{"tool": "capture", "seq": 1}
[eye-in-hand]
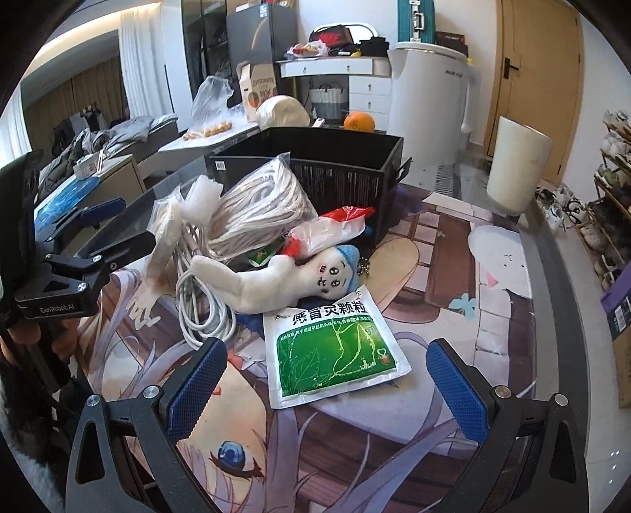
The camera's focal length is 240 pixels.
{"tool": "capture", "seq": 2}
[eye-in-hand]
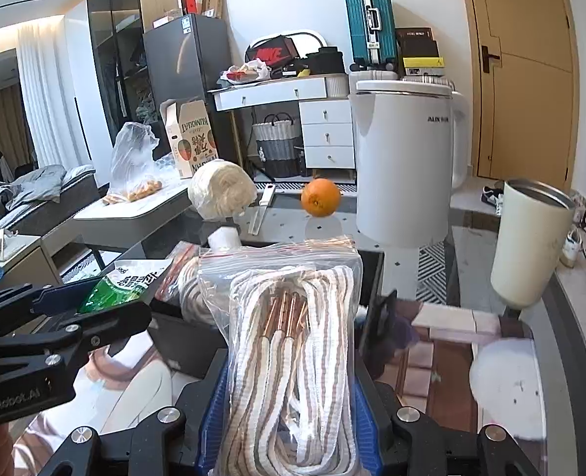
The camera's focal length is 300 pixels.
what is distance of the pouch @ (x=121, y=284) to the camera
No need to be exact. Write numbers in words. one hundred seventy-eight millimetres
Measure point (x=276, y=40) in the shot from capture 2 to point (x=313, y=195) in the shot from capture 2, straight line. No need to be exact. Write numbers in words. two thousand ninety-two millimetres
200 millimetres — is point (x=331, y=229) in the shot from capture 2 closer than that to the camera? no
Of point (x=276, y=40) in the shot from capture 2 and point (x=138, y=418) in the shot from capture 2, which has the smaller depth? point (x=138, y=418) in the shot from capture 2
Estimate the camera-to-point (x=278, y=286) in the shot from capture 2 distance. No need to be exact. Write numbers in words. one hundred twenty-five millimetres
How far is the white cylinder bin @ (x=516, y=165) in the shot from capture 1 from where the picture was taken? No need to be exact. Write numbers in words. two hundred thirteen millimetres
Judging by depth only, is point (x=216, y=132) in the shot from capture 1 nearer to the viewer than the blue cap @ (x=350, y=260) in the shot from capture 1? no
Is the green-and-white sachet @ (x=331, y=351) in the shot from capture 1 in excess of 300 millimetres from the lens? no
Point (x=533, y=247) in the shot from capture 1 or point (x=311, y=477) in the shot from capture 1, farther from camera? point (x=533, y=247) in the shot from capture 1
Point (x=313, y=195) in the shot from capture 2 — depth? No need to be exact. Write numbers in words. four hundred seventy-six millimetres
